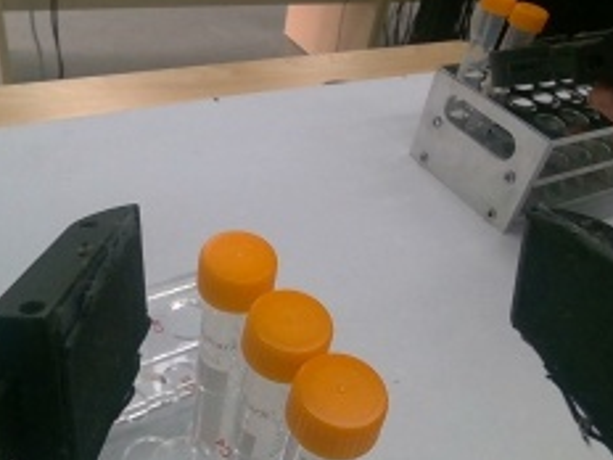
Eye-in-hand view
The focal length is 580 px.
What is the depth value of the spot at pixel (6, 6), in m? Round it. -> 1.38 m
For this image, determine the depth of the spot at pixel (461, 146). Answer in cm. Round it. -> 40 cm
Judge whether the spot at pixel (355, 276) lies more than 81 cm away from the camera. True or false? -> False
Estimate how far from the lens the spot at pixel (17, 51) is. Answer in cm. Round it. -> 154 cm
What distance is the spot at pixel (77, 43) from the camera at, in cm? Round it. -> 211 cm
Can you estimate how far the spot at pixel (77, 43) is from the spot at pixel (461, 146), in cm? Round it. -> 206 cm
